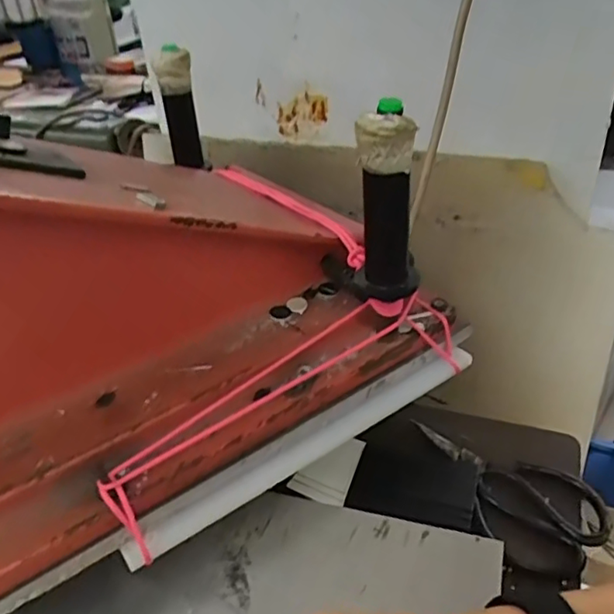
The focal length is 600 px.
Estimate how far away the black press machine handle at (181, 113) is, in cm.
61.9
